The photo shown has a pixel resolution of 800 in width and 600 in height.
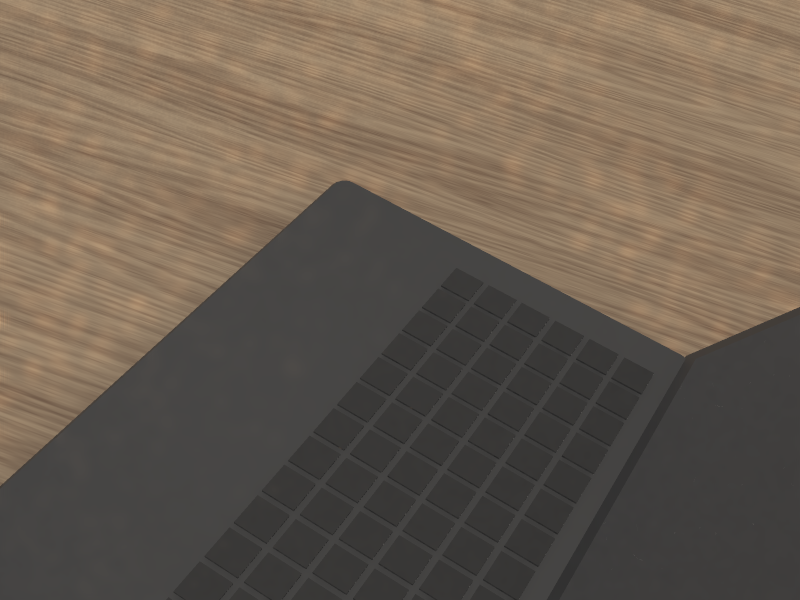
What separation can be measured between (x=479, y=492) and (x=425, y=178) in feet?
0.72

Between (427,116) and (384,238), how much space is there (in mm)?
128

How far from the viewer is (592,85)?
73.3 cm

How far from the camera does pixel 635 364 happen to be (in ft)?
1.80

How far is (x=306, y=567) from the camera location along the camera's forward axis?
445mm

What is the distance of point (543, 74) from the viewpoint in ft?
2.40

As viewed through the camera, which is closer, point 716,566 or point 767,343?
point 716,566

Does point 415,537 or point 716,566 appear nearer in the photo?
point 716,566

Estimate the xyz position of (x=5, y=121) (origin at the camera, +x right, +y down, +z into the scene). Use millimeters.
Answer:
(-215, -97, 618)

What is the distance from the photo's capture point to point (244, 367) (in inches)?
20.11

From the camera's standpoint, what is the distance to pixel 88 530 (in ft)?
1.45

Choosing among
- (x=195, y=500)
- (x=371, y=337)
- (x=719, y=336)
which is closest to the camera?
(x=195, y=500)

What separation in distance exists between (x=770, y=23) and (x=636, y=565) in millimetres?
533

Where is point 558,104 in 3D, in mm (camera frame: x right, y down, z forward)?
(99, -123, 712)

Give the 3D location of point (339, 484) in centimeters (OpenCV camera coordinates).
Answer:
(-2.5, 7.7, 47.5)

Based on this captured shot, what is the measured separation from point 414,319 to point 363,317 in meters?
0.03

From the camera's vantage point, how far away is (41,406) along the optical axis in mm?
493

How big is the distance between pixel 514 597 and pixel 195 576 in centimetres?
12.5

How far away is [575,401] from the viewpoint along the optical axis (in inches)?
20.75

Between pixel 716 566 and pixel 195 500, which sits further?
pixel 195 500

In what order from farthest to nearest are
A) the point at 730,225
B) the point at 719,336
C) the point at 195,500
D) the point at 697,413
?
1. the point at 730,225
2. the point at 719,336
3. the point at 697,413
4. the point at 195,500

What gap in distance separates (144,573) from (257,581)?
0.141ft

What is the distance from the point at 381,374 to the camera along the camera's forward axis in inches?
20.45
